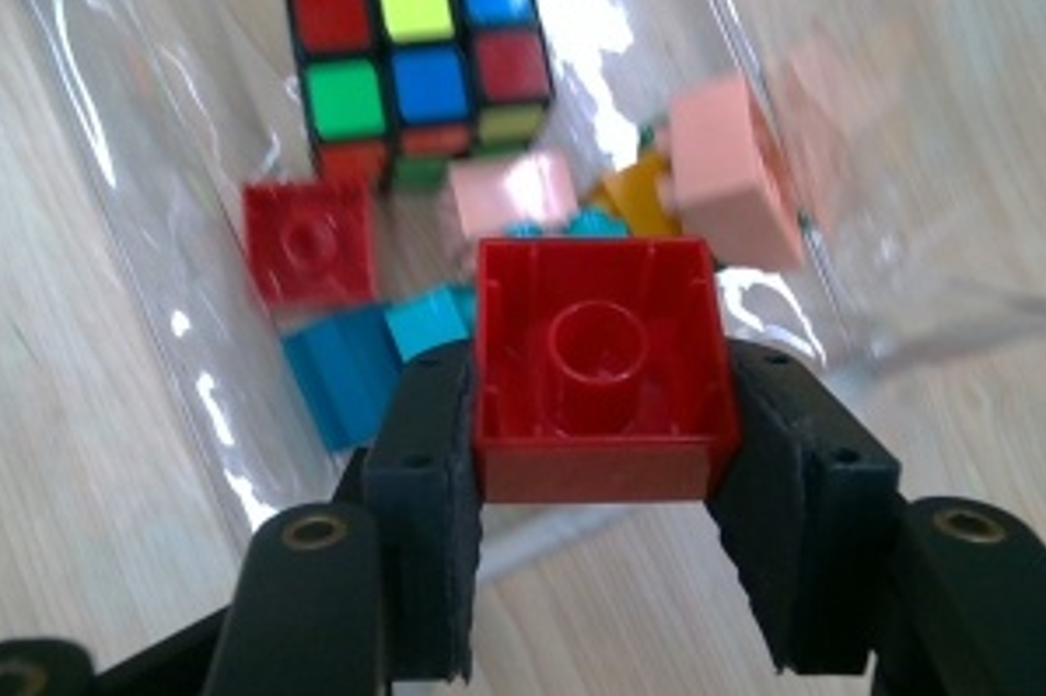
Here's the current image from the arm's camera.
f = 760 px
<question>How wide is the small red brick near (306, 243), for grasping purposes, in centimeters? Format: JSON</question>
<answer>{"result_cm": 3.1}</answer>
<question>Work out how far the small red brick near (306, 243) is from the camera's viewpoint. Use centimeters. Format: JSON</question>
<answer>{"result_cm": 19.6}</answer>
